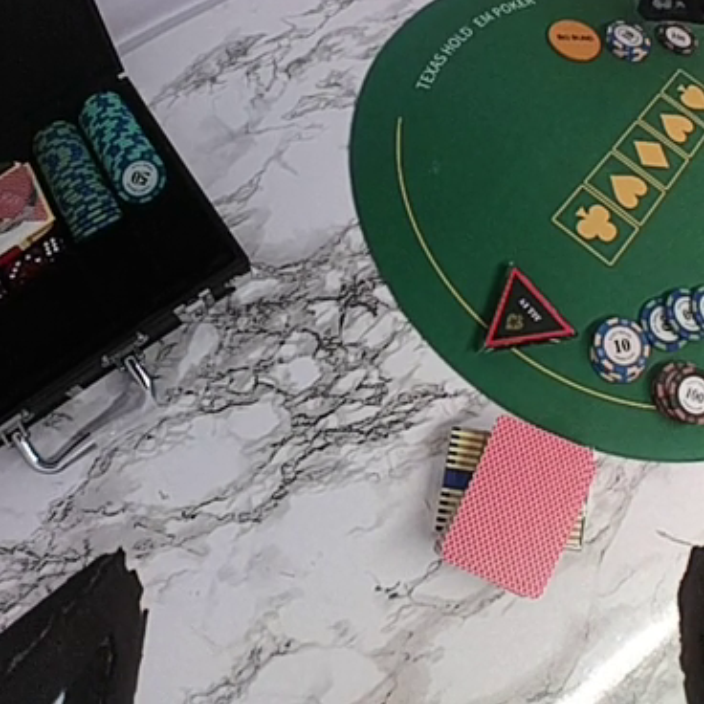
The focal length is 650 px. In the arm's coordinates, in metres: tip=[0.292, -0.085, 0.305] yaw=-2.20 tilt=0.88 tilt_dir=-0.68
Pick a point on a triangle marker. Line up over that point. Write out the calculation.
Triangle marker: at (528, 320)
Spot straight below the gripper: (380, 565)
Gap right in the image ≈ 0.098 m
Gap up in the image ≈ 0.156 m
Image right, in the arm's axes = (cos(yaw), sin(yaw)) = (cos(-2.20), sin(-2.20)) = (-0.589, -0.808)
Image up, in the arm's axes = (-sin(yaw), cos(yaw)) = (0.808, -0.589)
Move = gap right * image right + gap up * image up = 0.098 * (-0.589, -0.808) + 0.156 * (0.808, -0.589) = (0.068, -0.171) m
Goal = tip + move = (0.292, -0.085) + (0.068, -0.171) = (0.360, -0.256) m
Length of the move = sqrt(0.068^2 + (-0.171)^2) = 0.184 m
Lined up already (within 0.02 m)? 0.184 >= 0.02, so no
